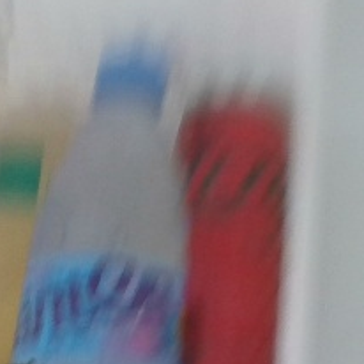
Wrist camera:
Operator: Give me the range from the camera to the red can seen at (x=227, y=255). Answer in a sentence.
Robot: It's roughly 32.8 cm from the lens.
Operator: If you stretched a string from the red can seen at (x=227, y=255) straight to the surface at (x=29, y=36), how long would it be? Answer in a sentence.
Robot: I get 14.9 cm.
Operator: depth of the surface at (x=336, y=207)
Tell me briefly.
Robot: 41.9 cm.
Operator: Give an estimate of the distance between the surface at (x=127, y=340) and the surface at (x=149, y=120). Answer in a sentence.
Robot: I get 9.7 cm.
